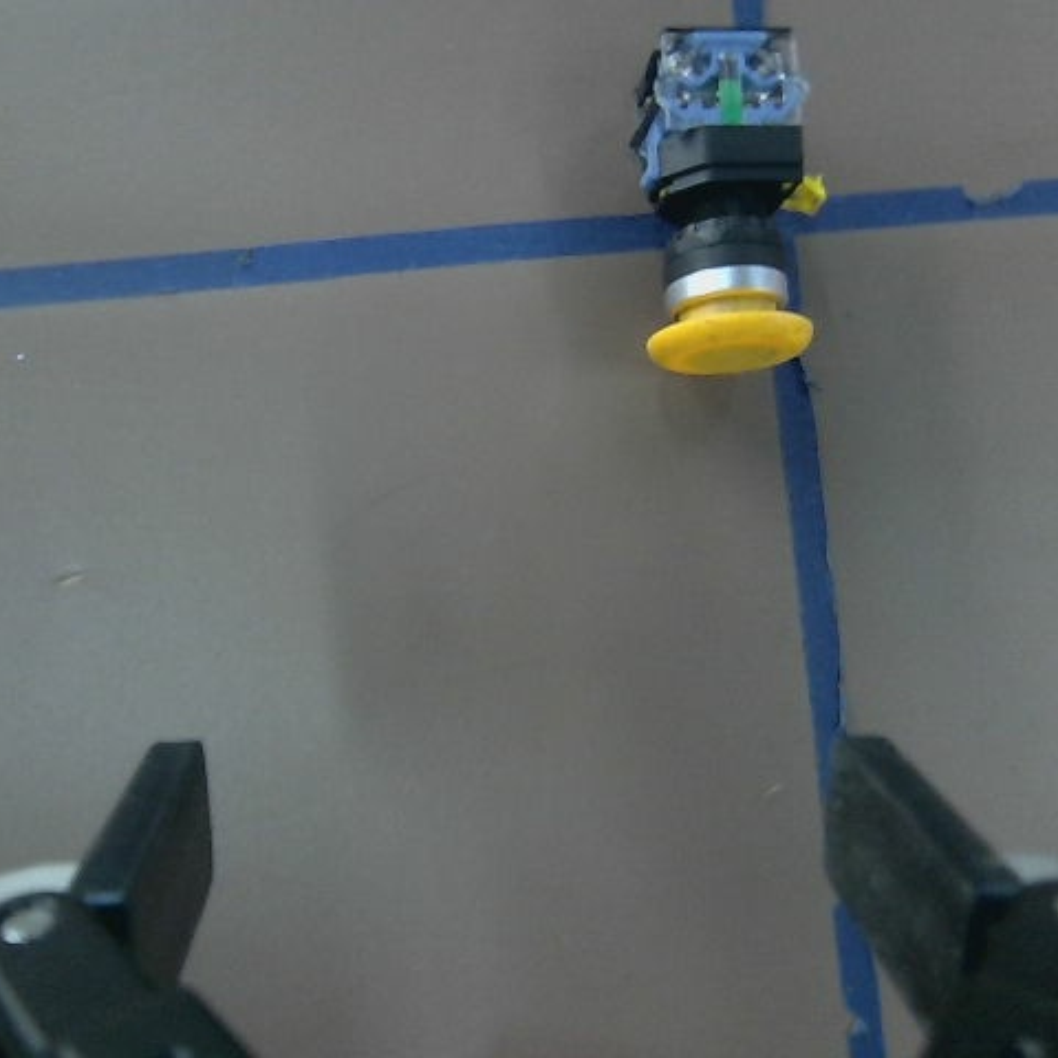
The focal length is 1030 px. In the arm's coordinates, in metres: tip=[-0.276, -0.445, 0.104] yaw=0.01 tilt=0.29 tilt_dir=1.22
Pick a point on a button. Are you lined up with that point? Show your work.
Button: at (728, 219)
Spot straight below the gripper: (455, 706)
Gap right in the picture ~ 0.063 m
Gap up in the picture ~ 0.115 m
Picture right, in the arm's axes = (cos(yaw), sin(yaw)) = (cos(0.01), sin(0.01)) = (1.000, 0.010)
Picture up, in the arm's axes = (-sin(yaw), cos(yaw)) = (-0.010, 1.000)
Move = gap right * picture right + gap up * picture up = 0.063 * (1.000, 0.010) + 0.115 * (-0.010, 1.000) = (0.062, 0.116) m
Target = tip + move = (-0.276, -0.445) + (0.062, 0.116) = (-0.214, -0.329) m
Distance to move = sqrt(0.062**2 + 0.116**2) = 0.132 m
Lined up (within 0.02 m)? 0.132 >= 0.02, so no
